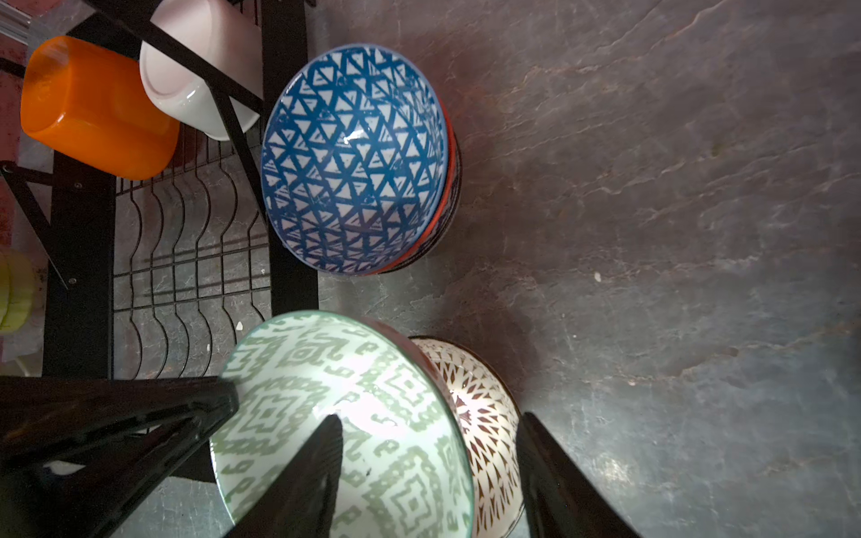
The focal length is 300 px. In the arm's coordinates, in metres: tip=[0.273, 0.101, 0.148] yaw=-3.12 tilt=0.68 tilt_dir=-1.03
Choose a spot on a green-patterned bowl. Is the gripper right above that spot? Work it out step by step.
Green-patterned bowl: at (372, 372)
Spot straight below the gripper: (492, 355)
Offset right in the image ≈ -0.046 m
Offset up in the image ≈ 0.003 m
Image right, in the arm's axes = (cos(yaw), sin(yaw)) = (cos(-3.12), sin(-3.12)) = (-1.000, -0.022)
Image up, in the arm's axes = (-sin(yaw), cos(yaw)) = (0.022, -1.000)
Move = offset right × image right + offset up × image up = -0.046 × (-1.000, -0.022) + 0.003 × (0.022, -1.000) = (0.046, -0.002) m
New position = tip + move = (0.273, 0.101) + (0.046, -0.002) = (0.319, 0.099) m
Length of the move = √(0.046² + (-0.002)²) = 0.046 m
Lined up (within 0.02 m)? 0.046 ≥ 0.02, so no
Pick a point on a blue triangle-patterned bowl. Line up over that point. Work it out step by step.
Blue triangle-patterned bowl: at (354, 158)
Spot straight below the gripper: (492, 355)
Offset right in the image ≈ -0.082 m
Offset up in the image ≈ 0.131 m
Image right, in the arm's axes = (cos(yaw), sin(yaw)) = (cos(-3.12), sin(-3.12)) = (-1.000, -0.022)
Image up, in the arm's axes = (-sin(yaw), cos(yaw)) = (0.022, -1.000)
Move = offset right × image right + offset up × image up = -0.082 × (-1.000, -0.022) + 0.131 × (0.022, -1.000) = (0.085, -0.129) m
New position = tip + move = (0.273, 0.101) + (0.085, -0.129) = (0.358, -0.028) m
Length of the move = √(0.085² + (-0.129)²) = 0.154 m
Lined up before the move (within 0.02 m)? 0.154 ≥ 0.02, so no
